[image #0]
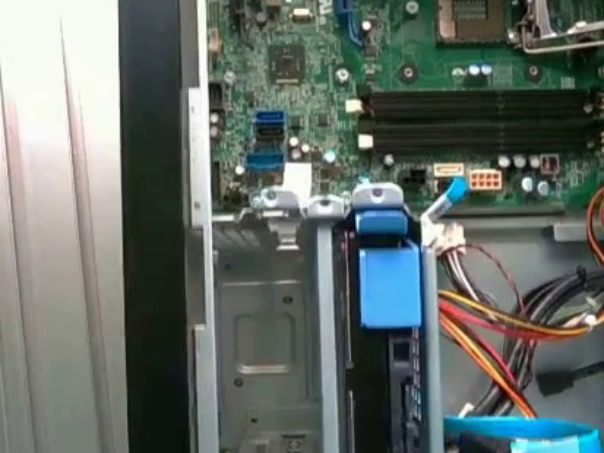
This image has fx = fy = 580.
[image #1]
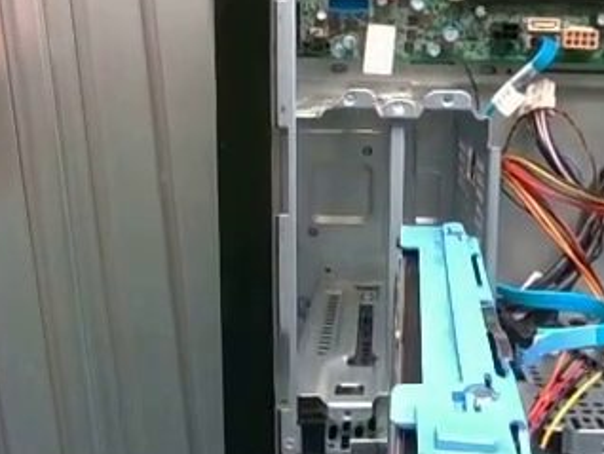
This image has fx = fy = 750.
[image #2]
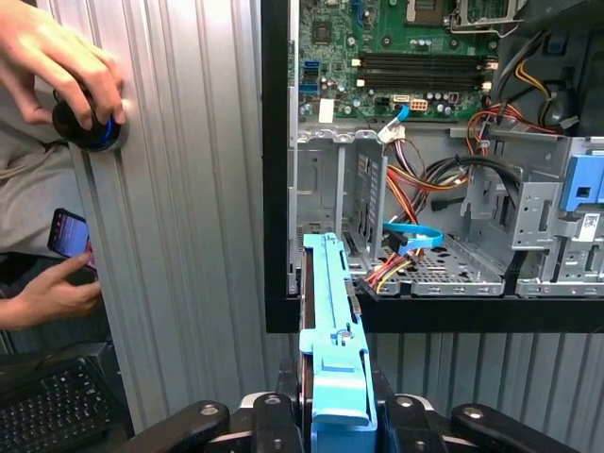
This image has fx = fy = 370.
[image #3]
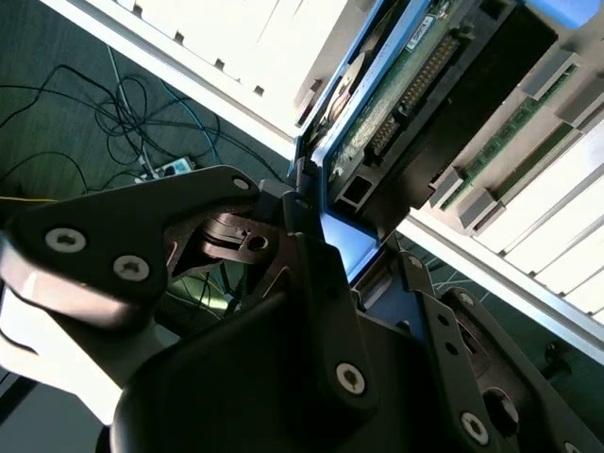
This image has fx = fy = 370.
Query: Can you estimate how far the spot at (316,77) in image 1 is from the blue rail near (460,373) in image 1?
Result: ~30.1 centimeters
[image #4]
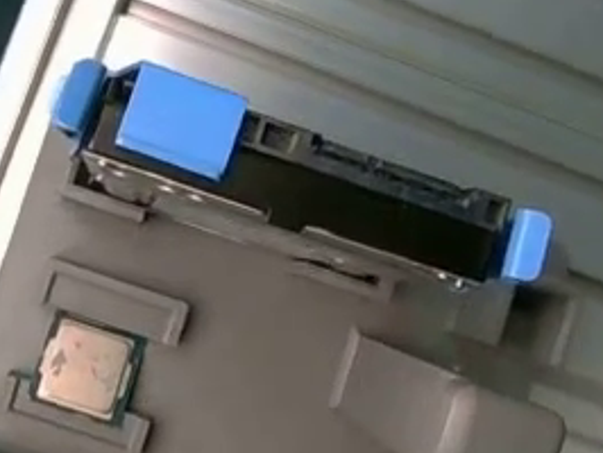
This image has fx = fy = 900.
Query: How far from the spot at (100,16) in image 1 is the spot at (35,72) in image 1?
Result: ~5.0 centimeters
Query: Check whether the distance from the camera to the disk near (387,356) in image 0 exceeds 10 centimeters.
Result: yes
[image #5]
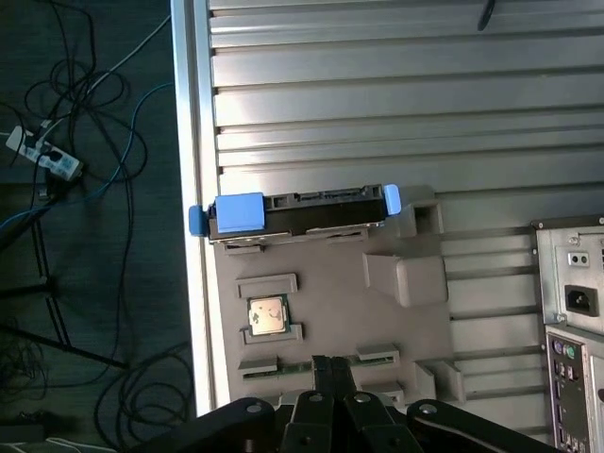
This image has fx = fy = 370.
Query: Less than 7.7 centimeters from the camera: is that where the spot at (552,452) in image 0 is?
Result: no
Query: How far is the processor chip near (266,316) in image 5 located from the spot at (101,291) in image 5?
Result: ~102.2 centimeters
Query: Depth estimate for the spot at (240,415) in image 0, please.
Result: ~33.9 centimeters
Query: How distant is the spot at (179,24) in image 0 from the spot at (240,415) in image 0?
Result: ~23.3 centimeters
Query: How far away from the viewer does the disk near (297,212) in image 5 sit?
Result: ~21.0 centimeters
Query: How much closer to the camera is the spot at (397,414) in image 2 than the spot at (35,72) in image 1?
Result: 34.8 centimeters
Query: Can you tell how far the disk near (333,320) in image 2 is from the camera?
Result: ~14.9 centimeters
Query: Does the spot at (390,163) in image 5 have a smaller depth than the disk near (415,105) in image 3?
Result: no
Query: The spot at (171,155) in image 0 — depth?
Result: ~18.3 centimeters
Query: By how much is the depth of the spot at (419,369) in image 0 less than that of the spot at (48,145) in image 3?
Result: 113.5 centimeters
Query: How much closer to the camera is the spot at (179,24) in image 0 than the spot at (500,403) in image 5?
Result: 17.6 centimeters
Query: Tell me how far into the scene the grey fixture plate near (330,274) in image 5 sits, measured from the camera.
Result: ~35.6 centimeters
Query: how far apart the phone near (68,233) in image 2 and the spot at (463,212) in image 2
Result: ~62.0 centimeters
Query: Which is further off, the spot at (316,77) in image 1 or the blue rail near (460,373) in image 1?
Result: the spot at (316,77) in image 1
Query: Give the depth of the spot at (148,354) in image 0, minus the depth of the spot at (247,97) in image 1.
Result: -8.7 centimeters
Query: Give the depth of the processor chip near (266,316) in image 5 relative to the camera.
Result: ~34.5 centimeters
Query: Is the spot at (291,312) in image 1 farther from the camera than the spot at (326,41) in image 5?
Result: no
